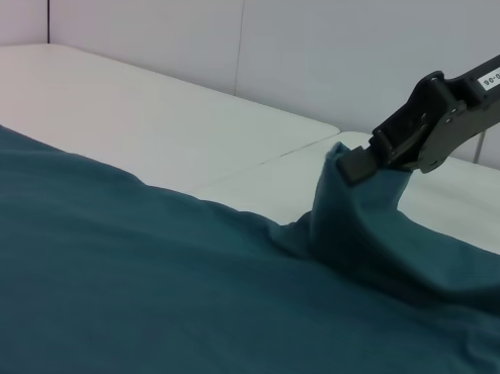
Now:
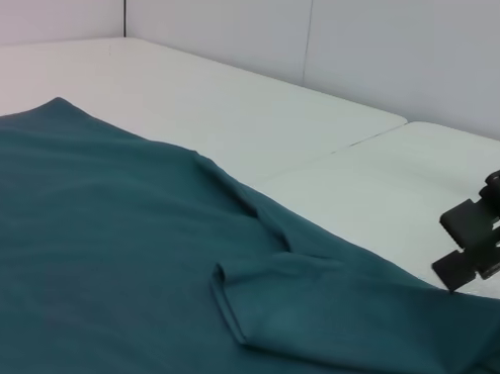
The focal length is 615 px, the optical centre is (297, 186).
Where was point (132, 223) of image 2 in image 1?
[38, 241]
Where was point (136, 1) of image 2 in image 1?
[60, 7]
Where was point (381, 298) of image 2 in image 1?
[303, 314]
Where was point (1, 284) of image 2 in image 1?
out of view
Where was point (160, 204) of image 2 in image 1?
[72, 220]
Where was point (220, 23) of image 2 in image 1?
[149, 30]
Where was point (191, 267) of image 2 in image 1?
[101, 287]
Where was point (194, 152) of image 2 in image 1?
[114, 163]
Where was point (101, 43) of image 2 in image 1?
[23, 50]
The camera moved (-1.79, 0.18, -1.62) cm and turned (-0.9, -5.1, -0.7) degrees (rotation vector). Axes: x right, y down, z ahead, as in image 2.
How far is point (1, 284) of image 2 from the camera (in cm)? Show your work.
In image 1: out of view, so can't triangulate
Depth ~ 38.6 cm
